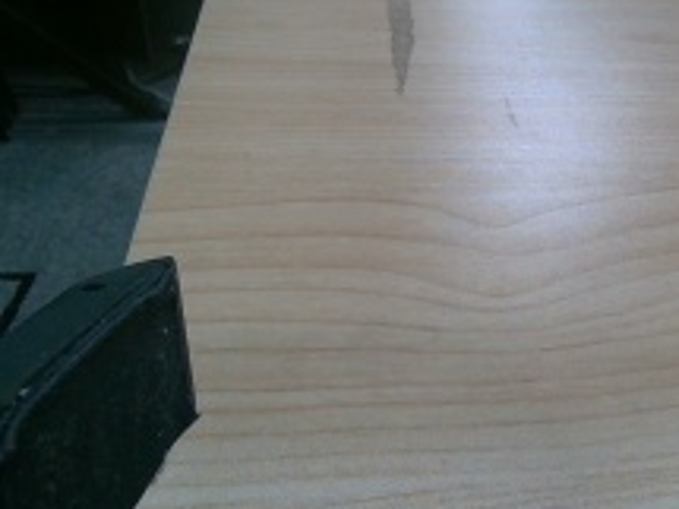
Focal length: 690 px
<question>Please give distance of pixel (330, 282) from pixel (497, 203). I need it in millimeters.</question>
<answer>60 mm</answer>
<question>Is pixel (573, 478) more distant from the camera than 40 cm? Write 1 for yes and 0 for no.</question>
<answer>0</answer>
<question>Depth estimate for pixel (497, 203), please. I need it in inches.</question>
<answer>8.5 in</answer>
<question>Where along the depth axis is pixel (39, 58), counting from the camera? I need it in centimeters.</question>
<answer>138.3 cm</answer>
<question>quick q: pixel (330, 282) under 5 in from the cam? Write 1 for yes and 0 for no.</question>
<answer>0</answer>
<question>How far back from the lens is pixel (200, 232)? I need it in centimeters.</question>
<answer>21.7 cm</answer>
